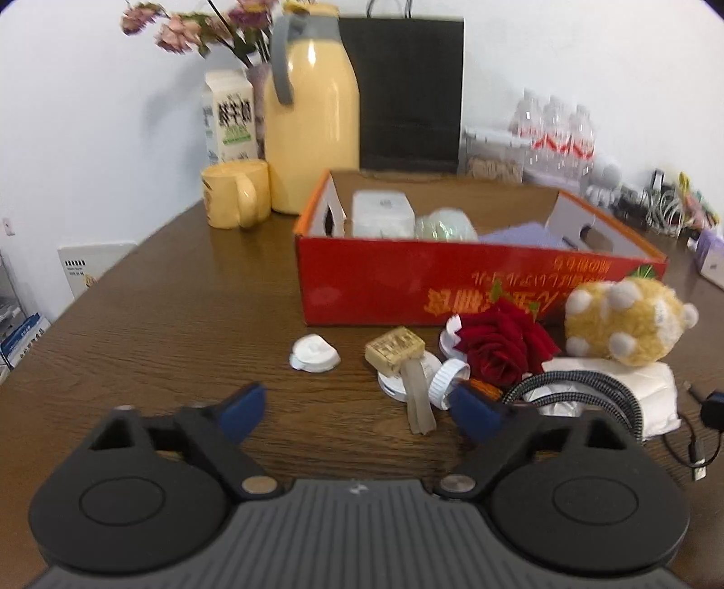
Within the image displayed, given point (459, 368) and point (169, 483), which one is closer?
point (169, 483)

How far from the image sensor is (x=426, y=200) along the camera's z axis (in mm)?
417

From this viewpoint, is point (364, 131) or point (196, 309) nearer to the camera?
point (196, 309)

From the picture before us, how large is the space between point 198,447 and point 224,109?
54.2cm

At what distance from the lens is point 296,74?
357mm

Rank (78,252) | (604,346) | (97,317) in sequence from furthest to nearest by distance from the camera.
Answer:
(78,252) → (97,317) → (604,346)

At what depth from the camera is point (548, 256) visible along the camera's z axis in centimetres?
21.0

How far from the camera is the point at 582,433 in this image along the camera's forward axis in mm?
72

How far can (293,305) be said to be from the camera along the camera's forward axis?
276 millimetres

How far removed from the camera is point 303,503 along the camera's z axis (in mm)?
54

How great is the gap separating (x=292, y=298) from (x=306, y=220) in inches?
3.14

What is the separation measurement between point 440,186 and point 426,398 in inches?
12.25

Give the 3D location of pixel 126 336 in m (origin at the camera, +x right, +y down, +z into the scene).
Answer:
(-0.198, 0.029, 0.236)

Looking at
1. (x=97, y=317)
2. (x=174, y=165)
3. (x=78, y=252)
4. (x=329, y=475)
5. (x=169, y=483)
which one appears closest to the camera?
(x=169, y=483)

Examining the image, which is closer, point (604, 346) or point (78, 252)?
point (604, 346)

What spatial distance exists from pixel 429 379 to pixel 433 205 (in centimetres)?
29.1

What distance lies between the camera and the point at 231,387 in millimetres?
199

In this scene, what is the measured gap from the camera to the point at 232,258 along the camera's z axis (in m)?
0.352

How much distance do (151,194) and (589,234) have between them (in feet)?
3.021

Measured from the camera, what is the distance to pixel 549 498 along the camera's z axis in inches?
1.93

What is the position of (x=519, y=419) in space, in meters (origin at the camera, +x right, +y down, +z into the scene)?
(0.046, 0.034, 0.086)

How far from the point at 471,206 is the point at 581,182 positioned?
1.280ft

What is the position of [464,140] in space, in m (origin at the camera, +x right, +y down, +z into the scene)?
(0.185, -0.288, 0.530)
